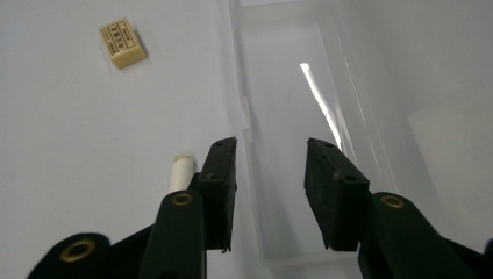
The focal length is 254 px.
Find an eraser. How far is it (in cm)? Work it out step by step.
Position in the image: (121, 43)
Opposite edges: (111, 22), (132, 64)
Size in the image = √((132 - 111)² + (64 - 22)²) = 47 px
Actual size ≈ 3.5 cm
Depth = focal length × actual size / size in the image = 254 × 3.5 / 47 = 18.9 cm
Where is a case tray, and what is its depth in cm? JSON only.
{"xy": [291, 116], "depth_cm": 17.1}
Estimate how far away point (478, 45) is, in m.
0.188
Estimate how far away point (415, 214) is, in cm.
6.3
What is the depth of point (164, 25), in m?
0.203
